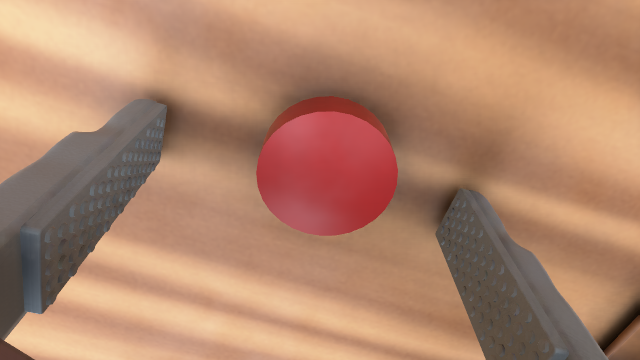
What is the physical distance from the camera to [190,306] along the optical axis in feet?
0.608

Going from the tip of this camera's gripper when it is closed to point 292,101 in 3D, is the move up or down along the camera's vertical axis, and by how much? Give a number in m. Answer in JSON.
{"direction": "up", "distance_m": 0.025}

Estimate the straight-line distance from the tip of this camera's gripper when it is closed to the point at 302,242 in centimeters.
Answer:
3.5

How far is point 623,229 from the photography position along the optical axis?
16.3 cm

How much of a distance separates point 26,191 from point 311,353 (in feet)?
0.509

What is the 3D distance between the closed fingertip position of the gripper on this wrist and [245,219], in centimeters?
3.6

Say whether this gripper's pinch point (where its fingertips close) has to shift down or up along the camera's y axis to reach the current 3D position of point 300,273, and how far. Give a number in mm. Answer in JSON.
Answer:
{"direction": "down", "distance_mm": 42}

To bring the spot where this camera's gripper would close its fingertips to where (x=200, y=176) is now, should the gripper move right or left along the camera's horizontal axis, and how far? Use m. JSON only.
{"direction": "left", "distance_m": 0.042}

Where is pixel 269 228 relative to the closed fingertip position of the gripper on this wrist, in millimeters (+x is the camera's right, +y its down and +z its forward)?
(-17, 21, 18)

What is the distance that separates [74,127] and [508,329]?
0.493 feet

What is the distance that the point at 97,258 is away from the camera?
6.77 inches

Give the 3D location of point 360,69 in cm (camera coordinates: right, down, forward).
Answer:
(1.3, -3.6, 13.3)

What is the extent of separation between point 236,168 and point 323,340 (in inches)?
3.84

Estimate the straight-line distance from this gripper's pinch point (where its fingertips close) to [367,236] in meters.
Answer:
0.038

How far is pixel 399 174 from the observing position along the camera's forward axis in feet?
0.498

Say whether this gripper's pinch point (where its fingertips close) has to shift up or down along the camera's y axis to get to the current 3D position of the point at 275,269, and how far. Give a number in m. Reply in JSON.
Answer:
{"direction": "down", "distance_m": 0.040}

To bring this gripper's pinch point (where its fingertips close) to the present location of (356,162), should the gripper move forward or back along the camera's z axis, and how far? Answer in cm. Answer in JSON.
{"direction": "back", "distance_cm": 2.5}

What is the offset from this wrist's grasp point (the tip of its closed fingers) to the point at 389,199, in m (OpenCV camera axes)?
(0.025, 0.008, -0.015)

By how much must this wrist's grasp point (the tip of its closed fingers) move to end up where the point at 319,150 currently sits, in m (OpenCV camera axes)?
(0.003, -0.007, -0.026)

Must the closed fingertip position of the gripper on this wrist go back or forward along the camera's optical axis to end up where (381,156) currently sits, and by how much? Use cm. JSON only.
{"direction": "back", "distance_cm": 2.3}
